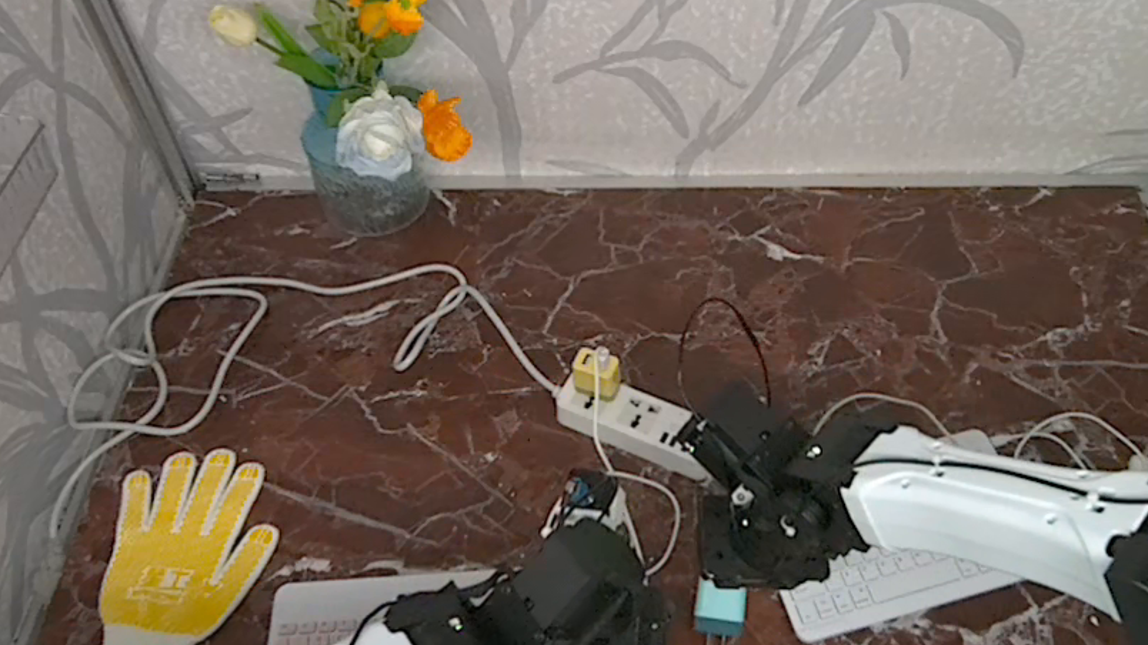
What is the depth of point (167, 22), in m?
1.097
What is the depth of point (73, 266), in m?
1.052
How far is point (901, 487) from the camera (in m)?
0.610
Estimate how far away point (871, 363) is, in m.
1.073
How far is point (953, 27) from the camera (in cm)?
112.2
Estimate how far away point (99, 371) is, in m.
1.074
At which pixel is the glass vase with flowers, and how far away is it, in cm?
(370, 143), 90.1 cm
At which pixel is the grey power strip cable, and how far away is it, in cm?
(239, 286), 113.7 cm
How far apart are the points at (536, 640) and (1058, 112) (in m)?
0.893
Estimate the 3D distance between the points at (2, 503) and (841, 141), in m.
0.932
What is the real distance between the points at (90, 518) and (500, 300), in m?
0.437
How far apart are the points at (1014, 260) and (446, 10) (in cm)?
67.6
